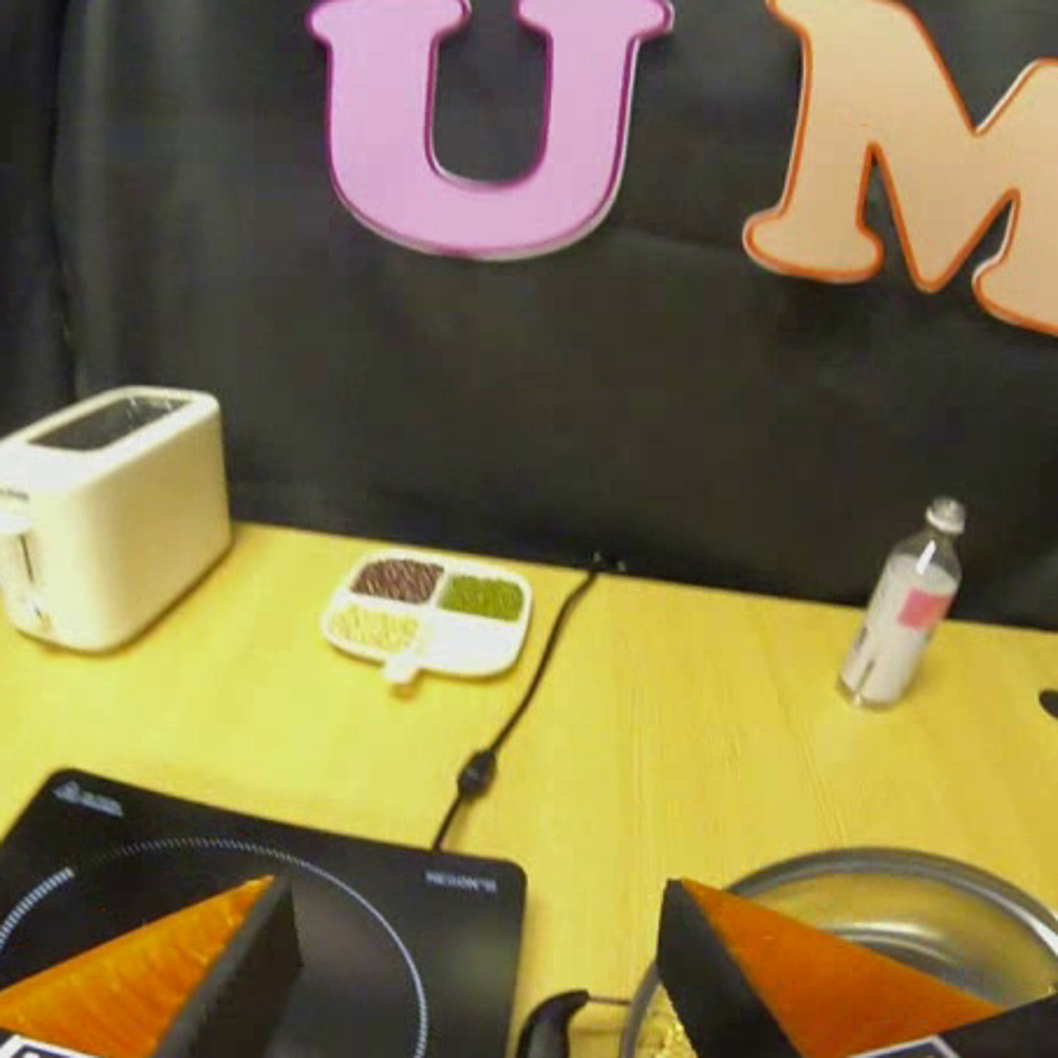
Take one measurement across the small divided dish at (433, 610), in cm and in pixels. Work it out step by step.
Actual size ≈ 16.3 cm
Edges: (328, 604), (527, 637)
Apparent size = sqrt((527 - 328)^2 + (637 - 604)^2) = 202 px
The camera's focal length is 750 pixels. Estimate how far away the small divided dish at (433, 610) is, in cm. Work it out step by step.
Depth = focal length * actual size / apparent size = 750 * 16.3 / 202 = 60.5 cm
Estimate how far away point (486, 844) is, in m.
0.40
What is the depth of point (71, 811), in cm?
32.4
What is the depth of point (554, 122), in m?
0.47
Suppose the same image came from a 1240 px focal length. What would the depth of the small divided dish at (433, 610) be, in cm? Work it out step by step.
Depth = focal length * actual size / apparent size = 1240 * 16.3 / 202 = 100.1 cm
